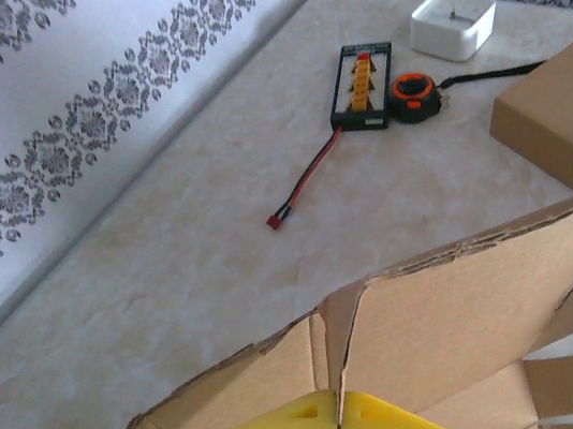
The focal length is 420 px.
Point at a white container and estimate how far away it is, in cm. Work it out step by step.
Pixel: (449, 29)
Edges: (411, 31), (491, 31)
Size in pixels = 491 - 411 = 80 px
True size ≈ 10.3 cm
Depth = focal length * true size / size in pixels = 420 * 10.3 / 80 = 54.1 cm
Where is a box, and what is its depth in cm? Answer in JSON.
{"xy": [569, 117], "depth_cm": 39.3}
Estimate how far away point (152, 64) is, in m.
0.523
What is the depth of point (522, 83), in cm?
42.4
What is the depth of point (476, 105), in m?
0.492
